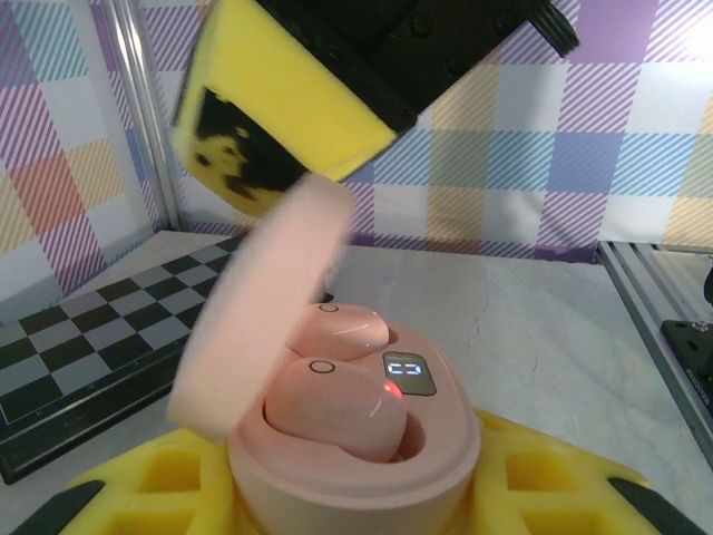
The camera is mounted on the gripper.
(1) Measure how far the spot at (116,88) and the spot at (682,467) are from each other.
a: 449 mm
b: 1561 mm
c: 241 mm
d: 837 mm
Solution: d
(2) Depth check: is the spot at (594,75) in front of the spot at (642,402) from the camera's point of view?
a: Yes
b: No
Solution: b
(3) Tell me the distance from the viewpoint to the spot at (116,88).
a: 682 mm
b: 195 mm
c: 1274 mm
d: 365 mm
Solution: a
(4) how far is it the spot at (534,62) to the spot at (591,101)
a: 52 mm
b: 94 mm
Solution: b
